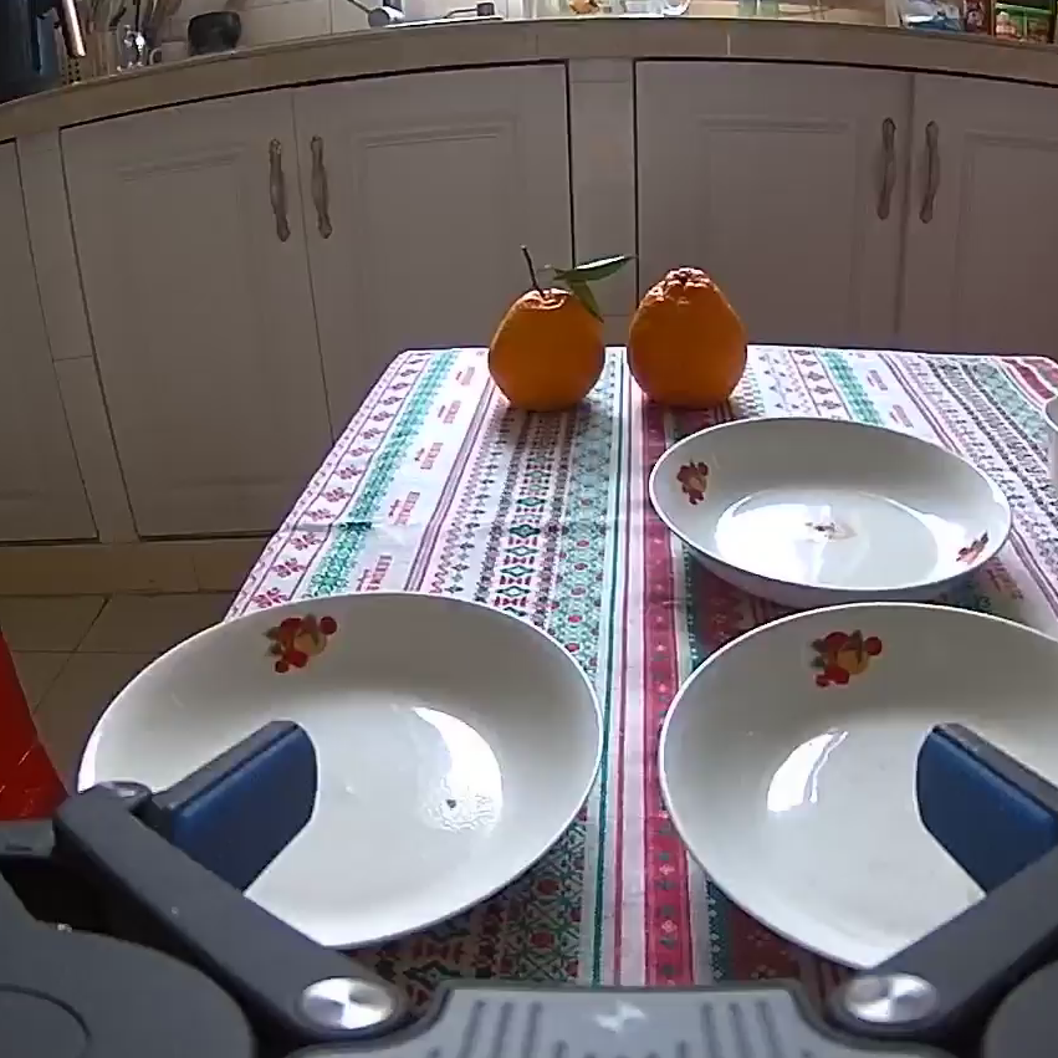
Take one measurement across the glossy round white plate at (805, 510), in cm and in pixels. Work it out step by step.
Real size: about 17.6 cm
Opposite edges: (658, 512), (1008, 512)
Size in pixels = 1008 - 658 = 350 px
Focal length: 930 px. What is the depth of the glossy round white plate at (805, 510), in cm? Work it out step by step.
Distance from the camera = focal length * real size / size in pixels = 930 * 17.6 / 350 = 46.8 cm
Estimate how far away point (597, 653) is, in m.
0.387
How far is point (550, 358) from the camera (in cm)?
59.7
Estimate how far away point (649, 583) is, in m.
0.434
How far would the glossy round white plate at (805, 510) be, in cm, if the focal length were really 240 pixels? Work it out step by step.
Distance from the camera = focal length * real size / size in pixels = 240 * 17.6 / 350 = 12.1 cm
